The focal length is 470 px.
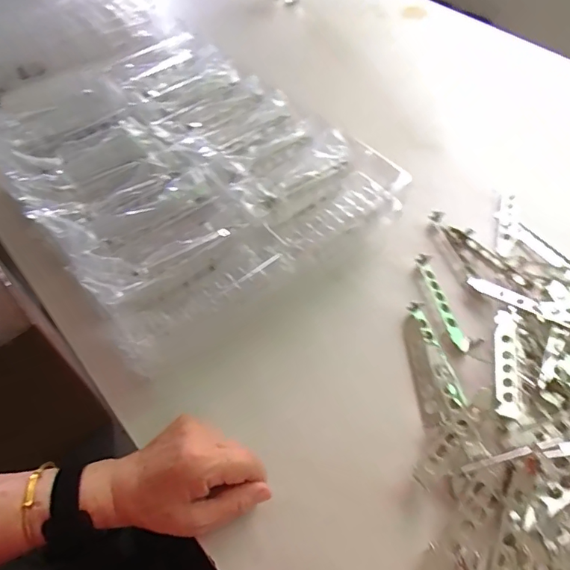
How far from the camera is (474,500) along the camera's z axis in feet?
1.305

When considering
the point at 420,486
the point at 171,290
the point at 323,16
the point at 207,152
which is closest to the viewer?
the point at 420,486

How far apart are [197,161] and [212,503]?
339mm

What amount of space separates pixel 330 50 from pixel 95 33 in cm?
41.8

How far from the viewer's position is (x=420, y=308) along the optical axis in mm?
508

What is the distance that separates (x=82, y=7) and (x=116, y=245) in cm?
60.2

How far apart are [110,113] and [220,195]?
0.673 ft

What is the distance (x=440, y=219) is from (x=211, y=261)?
0.982 ft

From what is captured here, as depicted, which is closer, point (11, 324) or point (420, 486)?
point (420, 486)

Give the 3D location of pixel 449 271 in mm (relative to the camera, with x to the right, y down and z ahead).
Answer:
(194, -16, 556)

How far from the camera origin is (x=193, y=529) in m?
0.366

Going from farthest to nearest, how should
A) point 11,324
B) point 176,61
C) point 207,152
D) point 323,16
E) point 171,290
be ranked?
point 323,16
point 11,324
point 176,61
point 207,152
point 171,290

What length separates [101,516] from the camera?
1.198ft

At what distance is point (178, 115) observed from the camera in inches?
22.07

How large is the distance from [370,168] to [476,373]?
0.258m

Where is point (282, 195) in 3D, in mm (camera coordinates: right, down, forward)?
(-3, -95, 493)

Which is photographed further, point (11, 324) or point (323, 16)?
point (323, 16)

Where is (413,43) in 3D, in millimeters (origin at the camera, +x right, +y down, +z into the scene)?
(252, -474, 919)

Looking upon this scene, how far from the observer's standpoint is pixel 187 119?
55.9 cm

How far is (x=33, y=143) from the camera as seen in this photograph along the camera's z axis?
542mm

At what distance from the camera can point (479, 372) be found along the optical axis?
18.35 inches

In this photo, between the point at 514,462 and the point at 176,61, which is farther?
the point at 176,61

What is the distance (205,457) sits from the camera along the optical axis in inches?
14.31
